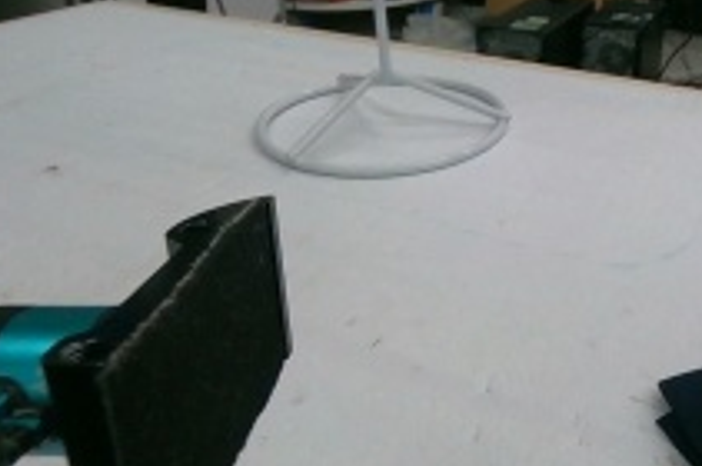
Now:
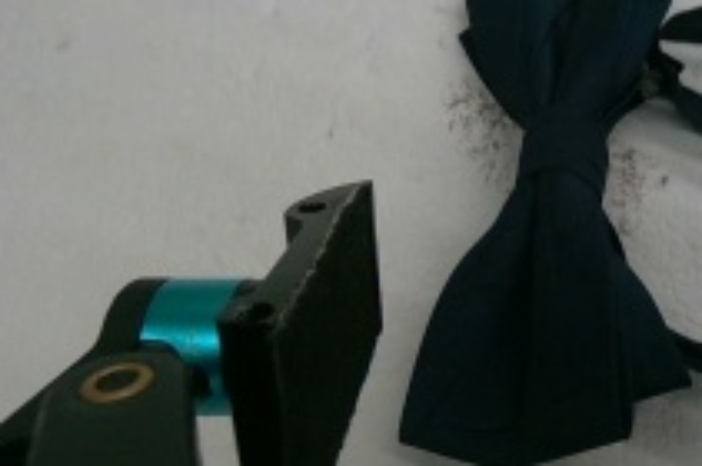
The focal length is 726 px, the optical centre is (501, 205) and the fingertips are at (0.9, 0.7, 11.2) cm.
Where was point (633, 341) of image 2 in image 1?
out of view
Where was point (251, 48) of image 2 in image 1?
[469, 417]
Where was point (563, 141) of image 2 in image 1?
out of view
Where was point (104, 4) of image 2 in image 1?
[336, 372]
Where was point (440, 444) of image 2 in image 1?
out of view
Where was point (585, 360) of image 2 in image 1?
out of view
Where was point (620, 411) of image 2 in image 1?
out of view
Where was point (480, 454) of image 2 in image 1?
out of view
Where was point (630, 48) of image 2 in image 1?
out of view
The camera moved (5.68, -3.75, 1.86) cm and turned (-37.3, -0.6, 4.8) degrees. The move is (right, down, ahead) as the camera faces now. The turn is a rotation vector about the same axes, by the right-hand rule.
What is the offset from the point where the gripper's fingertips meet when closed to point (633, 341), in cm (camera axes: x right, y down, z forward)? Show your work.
Same point in image 1: out of view, so can't triangulate
Depth: about 11.7 cm
Right of the camera = (x - centre x) * depth / focal length = (633 - 501) * 11.7 / 726 = 2.1 cm
Down from the camera = (y - centre y) * depth / focal length = (341 - 205) * 11.7 / 726 = 2.2 cm
From the fingertips = (right, down, depth) - fingertips = (2.1, 2.2, 11.7) - (0.9, 0.7, 11.2) = (1.2, 1.5, 0.5) cm
Would closing now pinch that exact spot? maybe
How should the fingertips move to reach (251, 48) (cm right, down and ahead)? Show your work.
Same point in image 1: (469, 417)
Lens distortion: small
Corrected for the turn = (469, 417) rotated by (37.3, 0.6, -4.8) degrees = (474, -72)
Shift in x = 474 - 251 = 223 px
Pixels from centre = 474 - 501 = -27 px
Depth = (focal length * move right - pixels from centre * move ahead) / shift = (726 * 5.68 - (-27) * 1.86) / 223 = (4123.68 - (-50.22)) / 223 = 4173.9 / 223 = 18.7 cm
Right of the camera = (x - centre x) * depth / focal length = (251 - 501) * 18.7 / 726 = -6.4 cm
Down from the camera = (y - centre y) * depth / focal length = (48 - 205) * 18.7 / 726 = -4.0 cm
From the fingertips = (right, down, depth) - fingertips = (-6.4, -4.0, 18.7) - (0.9, 0.7, 11.2) = (-7.3, -4.7, 7.5) cm
Would closing now pinch that exact spot? no
